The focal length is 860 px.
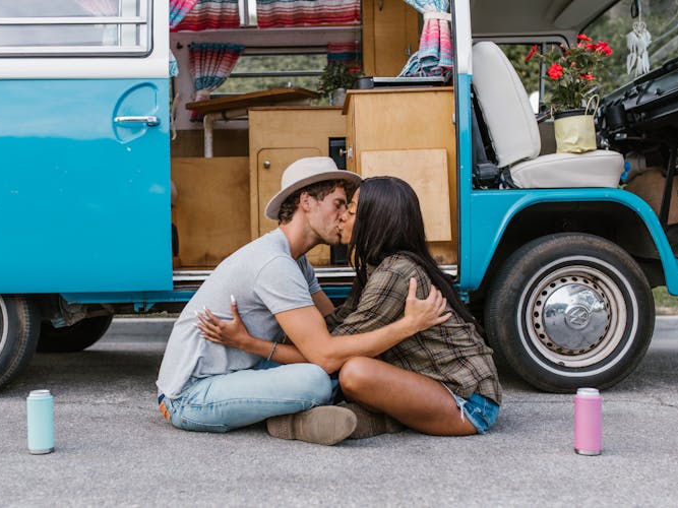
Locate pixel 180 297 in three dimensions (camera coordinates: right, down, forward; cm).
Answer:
(-85, 23, 463)

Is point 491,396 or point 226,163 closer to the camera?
point 491,396

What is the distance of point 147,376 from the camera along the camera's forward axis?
17.9 ft

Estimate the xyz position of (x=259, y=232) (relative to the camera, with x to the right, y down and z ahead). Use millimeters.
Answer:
(-543, -150, 5903)

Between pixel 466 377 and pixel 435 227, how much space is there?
125 cm

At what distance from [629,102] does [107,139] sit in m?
3.06

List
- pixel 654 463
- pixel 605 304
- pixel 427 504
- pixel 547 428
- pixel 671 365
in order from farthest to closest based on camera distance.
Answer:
1. pixel 671 365
2. pixel 605 304
3. pixel 547 428
4. pixel 654 463
5. pixel 427 504

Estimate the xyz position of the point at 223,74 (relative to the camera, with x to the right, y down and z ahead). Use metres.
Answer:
(-0.95, -1.48, 7.10)

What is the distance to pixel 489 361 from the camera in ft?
12.0

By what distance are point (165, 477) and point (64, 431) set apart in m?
0.97

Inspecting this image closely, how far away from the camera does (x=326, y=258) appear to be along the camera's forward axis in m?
5.63

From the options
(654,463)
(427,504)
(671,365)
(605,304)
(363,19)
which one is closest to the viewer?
(427,504)

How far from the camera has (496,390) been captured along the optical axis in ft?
12.1

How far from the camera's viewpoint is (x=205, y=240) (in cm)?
615

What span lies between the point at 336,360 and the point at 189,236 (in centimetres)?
279

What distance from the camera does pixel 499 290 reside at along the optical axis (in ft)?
14.9

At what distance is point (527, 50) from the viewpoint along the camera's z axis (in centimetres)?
662

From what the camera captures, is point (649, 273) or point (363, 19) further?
point (363, 19)

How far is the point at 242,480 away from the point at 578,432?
4.26ft

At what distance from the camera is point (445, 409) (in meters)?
3.57

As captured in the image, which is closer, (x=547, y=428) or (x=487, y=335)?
(x=547, y=428)

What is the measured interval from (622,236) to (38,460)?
3383 millimetres

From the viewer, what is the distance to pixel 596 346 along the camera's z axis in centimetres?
460
